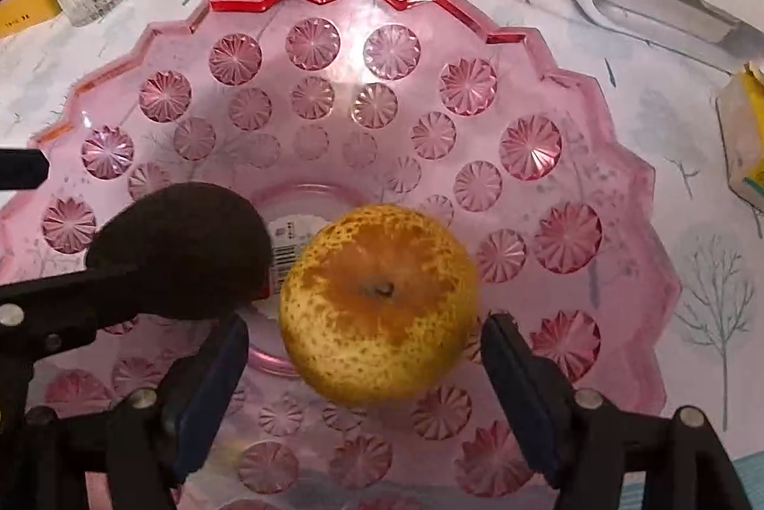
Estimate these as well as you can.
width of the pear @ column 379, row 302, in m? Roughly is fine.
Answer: Approximately 0.07 meters.
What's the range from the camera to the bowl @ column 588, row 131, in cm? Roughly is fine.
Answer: Approximately 14 centimeters.
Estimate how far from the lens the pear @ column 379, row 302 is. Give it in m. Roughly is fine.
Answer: Approximately 0.11 meters.
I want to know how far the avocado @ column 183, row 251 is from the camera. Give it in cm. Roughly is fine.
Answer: Approximately 13 centimeters.
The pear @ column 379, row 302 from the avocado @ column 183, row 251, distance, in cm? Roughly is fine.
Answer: Approximately 7 centimeters.
